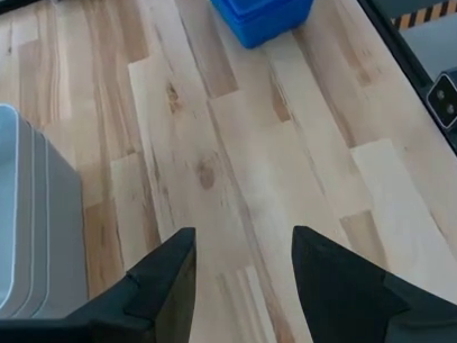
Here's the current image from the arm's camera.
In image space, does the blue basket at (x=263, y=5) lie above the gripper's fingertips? yes
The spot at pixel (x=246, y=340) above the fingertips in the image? no
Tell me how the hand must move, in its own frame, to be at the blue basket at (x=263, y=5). right 1.7 inches, up 4.0 inches, forward 13.6 inches
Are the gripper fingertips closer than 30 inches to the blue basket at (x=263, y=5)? yes
